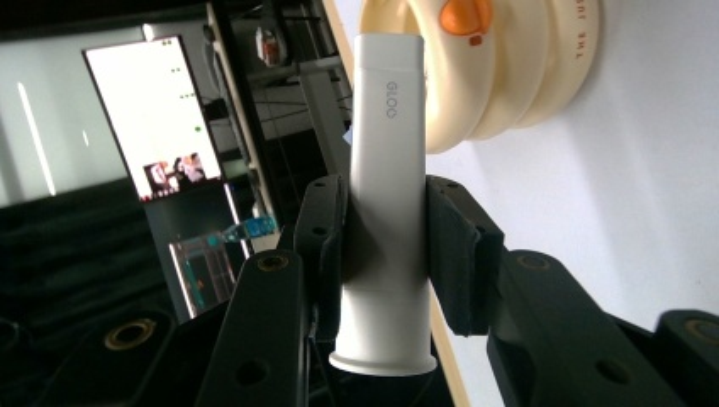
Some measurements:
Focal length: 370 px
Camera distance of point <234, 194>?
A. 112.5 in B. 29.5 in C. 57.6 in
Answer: C
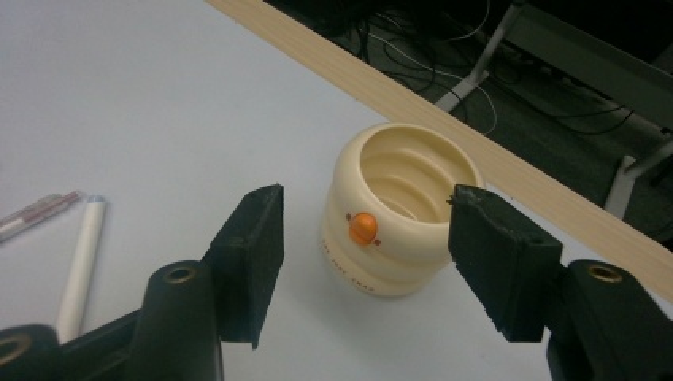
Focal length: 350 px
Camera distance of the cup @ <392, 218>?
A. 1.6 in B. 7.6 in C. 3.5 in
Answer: B
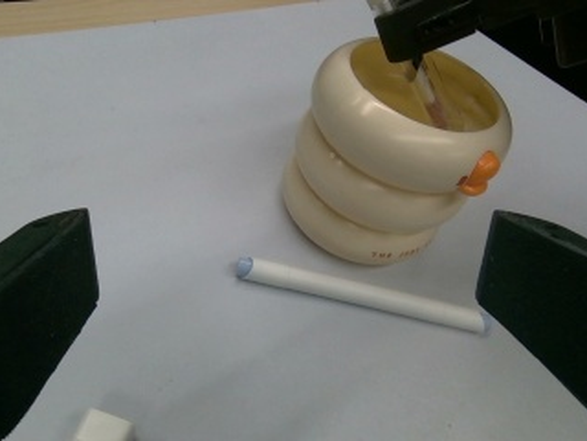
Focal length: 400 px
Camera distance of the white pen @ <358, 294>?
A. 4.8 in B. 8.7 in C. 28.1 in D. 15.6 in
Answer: B
